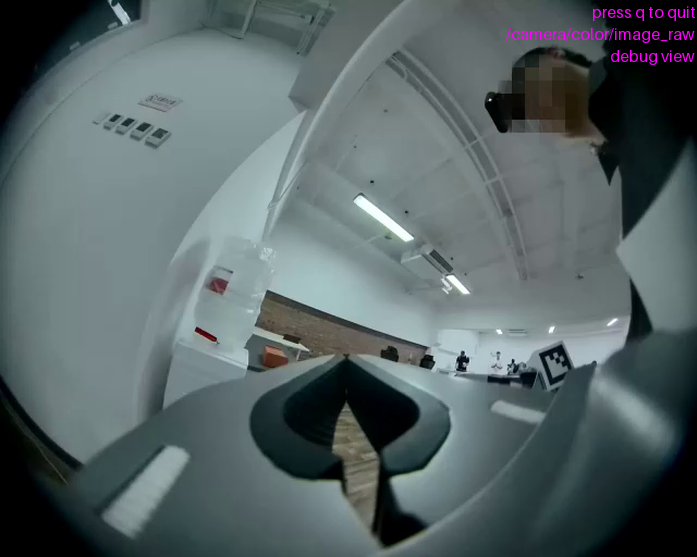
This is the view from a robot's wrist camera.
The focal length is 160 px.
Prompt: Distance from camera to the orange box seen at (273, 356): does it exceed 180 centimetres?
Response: No

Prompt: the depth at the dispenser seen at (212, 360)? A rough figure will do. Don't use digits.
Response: Forty-four centimetres

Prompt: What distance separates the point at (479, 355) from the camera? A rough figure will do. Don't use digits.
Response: Four hundred forty-seven centimetres

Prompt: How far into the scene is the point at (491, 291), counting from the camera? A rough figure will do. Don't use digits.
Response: Three hundred forty-six centimetres

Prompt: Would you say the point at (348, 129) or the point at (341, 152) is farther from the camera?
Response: The point at (341, 152)

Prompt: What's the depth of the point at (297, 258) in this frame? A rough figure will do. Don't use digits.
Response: Two hundred eighty-three centimetres

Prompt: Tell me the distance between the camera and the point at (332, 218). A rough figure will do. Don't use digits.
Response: Two hundred eighty-eight centimetres

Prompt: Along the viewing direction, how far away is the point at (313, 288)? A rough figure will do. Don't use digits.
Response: Two hundred ninety centimetres

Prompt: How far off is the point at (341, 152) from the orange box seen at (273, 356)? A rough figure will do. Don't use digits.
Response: Two hundred forty-six centimetres

